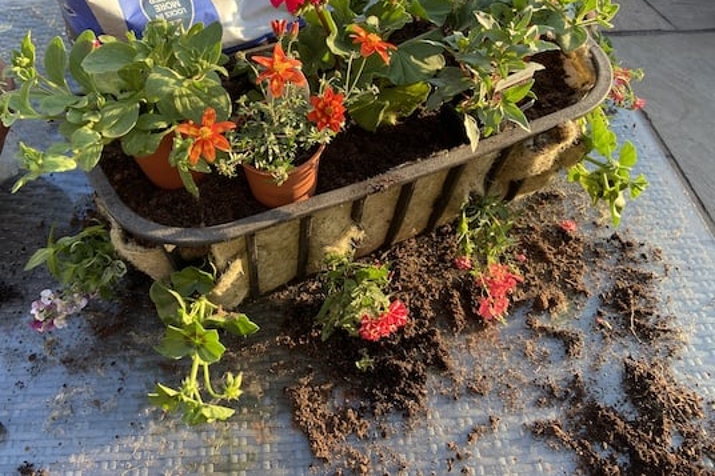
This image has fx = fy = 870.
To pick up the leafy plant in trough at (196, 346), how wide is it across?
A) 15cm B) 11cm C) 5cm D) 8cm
B)
